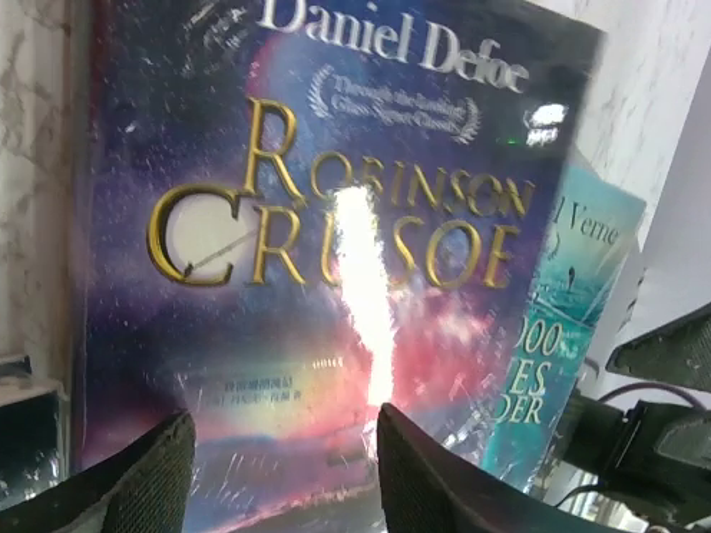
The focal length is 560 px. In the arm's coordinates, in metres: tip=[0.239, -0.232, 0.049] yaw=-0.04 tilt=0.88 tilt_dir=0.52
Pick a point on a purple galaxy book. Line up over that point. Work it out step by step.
Purple galaxy book: at (320, 185)
Going straight down, the gripper lands at: (248, 399)
Offset right in the picture: about 0.022 m
Offset up in the picture: about 0.057 m
Picture right, in the arm's axes = (cos(yaw), sin(yaw)) = (cos(-0.04), sin(-0.04)) = (0.999, -0.040)
Picture up, in the arm's axes = (-sin(yaw), cos(yaw)) = (0.040, 0.999)
Move = offset right * picture right + offset up * picture up = 0.022 * (0.999, -0.040) + 0.057 * (0.040, 0.999) = (0.024, 0.056) m
New position = tip + move = (0.239, -0.232) + (0.024, 0.056) = (0.263, -0.176) m
Distance to move = sqrt(0.024^2 + 0.056^2) = 0.061 m
Lined up before moving (within 0.02 m)? 0.061 >= 0.02, so no
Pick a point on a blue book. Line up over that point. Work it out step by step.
Blue book: at (597, 218)
Going straight down, the gripper lands at: (248, 399)
Offset right in the picture: about 0.171 m
Offset up in the picture: about 0.028 m
Picture right, in the arm's axes = (cos(yaw), sin(yaw)) = (cos(-0.04), sin(-0.04)) = (0.999, -0.040)
Picture up, in the arm's axes = (-sin(yaw), cos(yaw)) = (0.040, 0.999)
Move = offset right * picture right + offset up * picture up = 0.171 * (0.999, -0.040) + 0.028 * (0.040, 0.999) = (0.172, 0.021) m
New position = tip + move = (0.239, -0.232) + (0.172, 0.021) = (0.411, -0.211) m
Distance to move = sqrt(0.172^2 + 0.021^2) = 0.173 m
Lined up before moving (within 0.02 m)? 0.173 >= 0.02, so no
